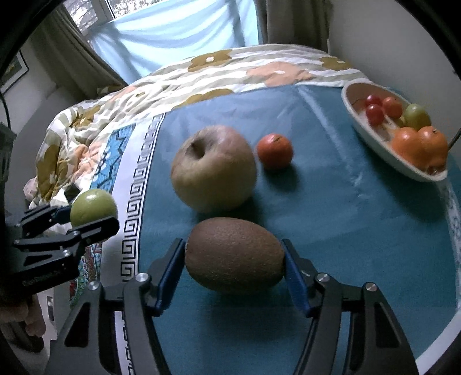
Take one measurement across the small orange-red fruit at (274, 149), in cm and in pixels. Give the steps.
True span ≈ 3.6 cm
Opposite edges: (270, 133), (280, 169)
Apparent span = √((280 − 270)² + (169 − 133)²) = 37 px
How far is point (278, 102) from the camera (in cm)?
22.9
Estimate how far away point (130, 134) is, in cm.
26.6
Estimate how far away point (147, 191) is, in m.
0.195
